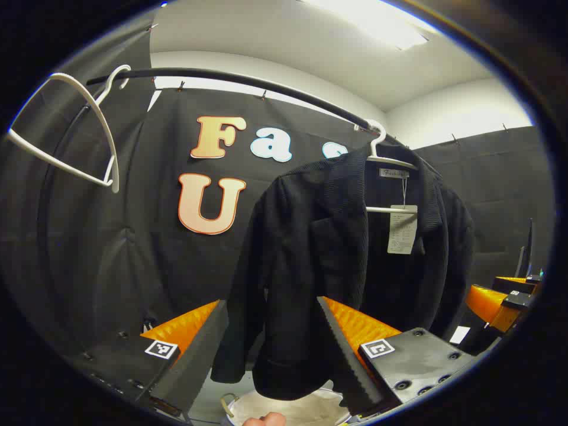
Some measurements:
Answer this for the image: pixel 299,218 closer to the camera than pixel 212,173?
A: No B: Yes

B

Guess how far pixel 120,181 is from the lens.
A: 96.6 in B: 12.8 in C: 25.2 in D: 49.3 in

C

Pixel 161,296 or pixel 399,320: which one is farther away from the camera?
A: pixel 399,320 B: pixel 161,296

B

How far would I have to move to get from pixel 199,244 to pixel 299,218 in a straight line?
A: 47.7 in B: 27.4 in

B

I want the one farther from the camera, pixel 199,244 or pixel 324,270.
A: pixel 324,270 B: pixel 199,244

B

